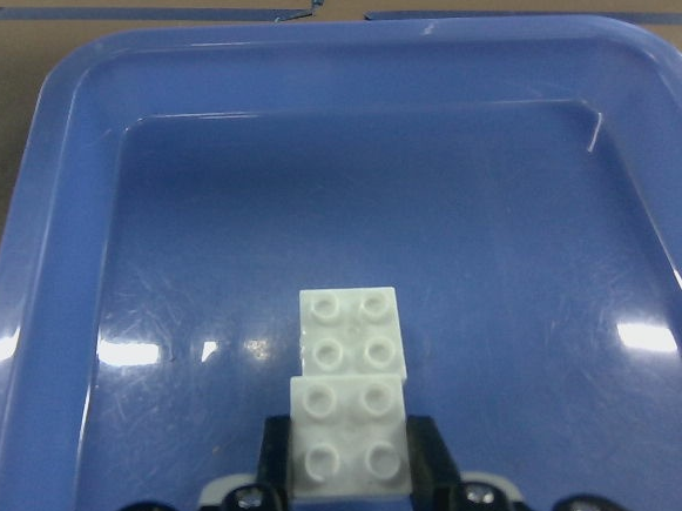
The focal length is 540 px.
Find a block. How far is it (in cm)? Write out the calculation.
Location: (349, 324)
Edges: (300, 336), (399, 333)
Apparent size = √((399 − 300)² + (336 − 333)²) = 99 px
True size ≈ 3.1 cm
Depth = focal length × true size ÷ apparent size = 540 × 3.1 ÷ 99 = 16.9 cm
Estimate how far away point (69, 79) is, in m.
0.218
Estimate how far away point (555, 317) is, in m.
0.197
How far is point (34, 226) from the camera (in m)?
0.183
